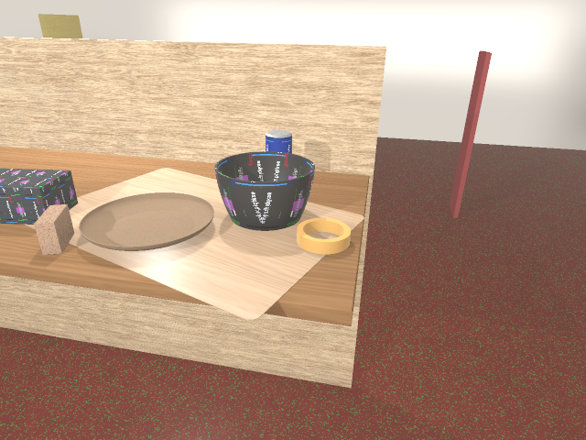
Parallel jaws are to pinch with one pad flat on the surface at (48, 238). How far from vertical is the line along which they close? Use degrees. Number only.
90
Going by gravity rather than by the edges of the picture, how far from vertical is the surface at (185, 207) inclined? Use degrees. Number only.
68
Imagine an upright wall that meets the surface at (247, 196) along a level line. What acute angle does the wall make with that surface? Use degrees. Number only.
9
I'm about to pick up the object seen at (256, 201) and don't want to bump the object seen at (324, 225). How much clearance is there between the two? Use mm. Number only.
26
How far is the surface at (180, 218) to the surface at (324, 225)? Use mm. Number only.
291
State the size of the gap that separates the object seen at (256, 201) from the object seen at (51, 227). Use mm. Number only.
271
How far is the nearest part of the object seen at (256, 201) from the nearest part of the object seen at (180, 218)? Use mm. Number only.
23
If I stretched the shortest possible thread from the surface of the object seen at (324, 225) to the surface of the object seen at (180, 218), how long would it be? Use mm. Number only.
162
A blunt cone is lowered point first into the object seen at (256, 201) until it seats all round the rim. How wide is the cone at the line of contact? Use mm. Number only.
188
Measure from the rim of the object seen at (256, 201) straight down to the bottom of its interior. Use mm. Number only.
106
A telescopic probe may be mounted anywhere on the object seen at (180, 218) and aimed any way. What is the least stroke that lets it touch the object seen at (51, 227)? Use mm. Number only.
18
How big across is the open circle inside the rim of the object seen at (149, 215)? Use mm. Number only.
238
